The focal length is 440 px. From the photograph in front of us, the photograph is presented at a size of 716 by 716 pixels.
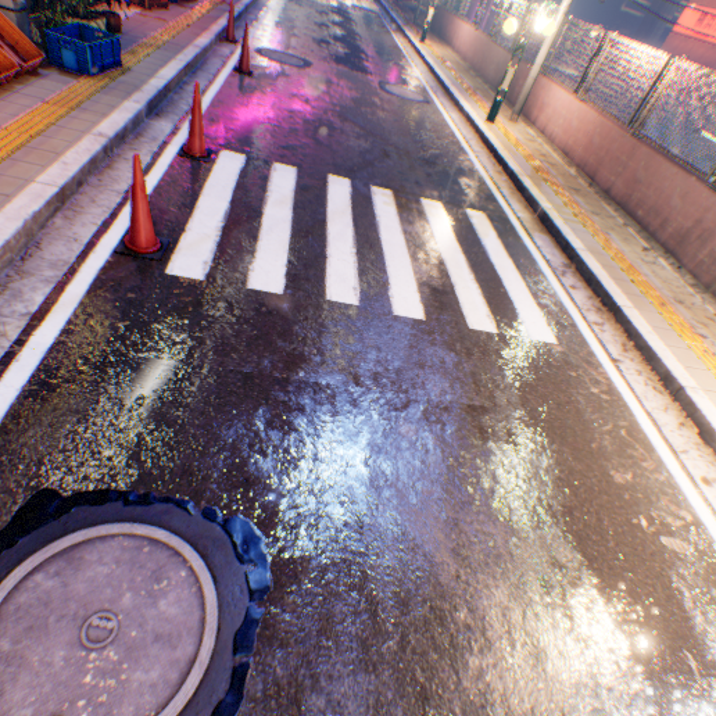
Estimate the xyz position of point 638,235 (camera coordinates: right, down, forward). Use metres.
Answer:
(4.80, -2.09, 7.75)

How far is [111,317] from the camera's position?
3462 millimetres

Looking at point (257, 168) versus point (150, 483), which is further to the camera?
point (257, 168)

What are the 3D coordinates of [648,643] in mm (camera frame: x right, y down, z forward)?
(1762, 1734, 2654)

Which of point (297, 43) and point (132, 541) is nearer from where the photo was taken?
point (132, 541)

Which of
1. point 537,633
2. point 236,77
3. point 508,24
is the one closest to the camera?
point 537,633

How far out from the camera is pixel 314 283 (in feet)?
14.9

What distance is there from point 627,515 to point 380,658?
7.44ft

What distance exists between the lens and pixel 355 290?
4632 mm

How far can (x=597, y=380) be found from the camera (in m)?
4.58

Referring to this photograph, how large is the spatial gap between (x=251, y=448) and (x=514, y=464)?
200 centimetres

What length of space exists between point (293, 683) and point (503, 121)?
43.0 feet

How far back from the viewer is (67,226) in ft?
13.5

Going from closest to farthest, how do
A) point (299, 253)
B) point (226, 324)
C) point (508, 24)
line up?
point (226, 324) → point (299, 253) → point (508, 24)

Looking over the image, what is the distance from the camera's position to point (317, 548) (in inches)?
100

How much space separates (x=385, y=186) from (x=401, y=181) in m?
0.52

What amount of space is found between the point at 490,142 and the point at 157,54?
676 centimetres

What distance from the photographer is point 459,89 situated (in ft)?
44.7

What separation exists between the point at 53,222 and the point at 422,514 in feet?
13.6

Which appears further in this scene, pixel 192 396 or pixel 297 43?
pixel 297 43

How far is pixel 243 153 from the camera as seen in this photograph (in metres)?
6.47

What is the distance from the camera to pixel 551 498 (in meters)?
3.28

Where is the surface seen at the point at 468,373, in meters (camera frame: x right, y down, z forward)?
(1.01, 0.15, 4.11)
